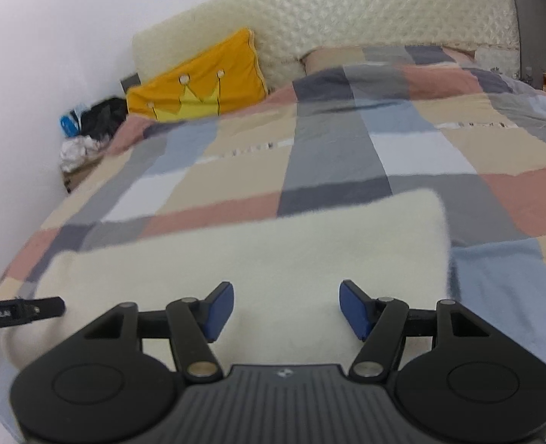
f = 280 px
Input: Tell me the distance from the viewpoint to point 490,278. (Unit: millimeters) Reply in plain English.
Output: Point 490,278 lies at roughly 211 mm from the camera.
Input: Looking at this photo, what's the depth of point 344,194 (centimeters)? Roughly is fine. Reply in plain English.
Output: Measured from the camera, point 344,194 is 39 cm away.
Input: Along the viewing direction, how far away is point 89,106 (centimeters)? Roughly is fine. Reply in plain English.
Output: Seen from the camera, point 89,106 lies at a depth of 132 cm.
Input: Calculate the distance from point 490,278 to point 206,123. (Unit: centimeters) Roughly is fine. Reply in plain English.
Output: The direct distance between point 490,278 and point 206,123 works out to 85 cm.
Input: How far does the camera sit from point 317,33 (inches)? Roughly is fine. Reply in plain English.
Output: Measured from the camera, point 317,33 is 36 in away.
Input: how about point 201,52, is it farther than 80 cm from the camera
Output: yes
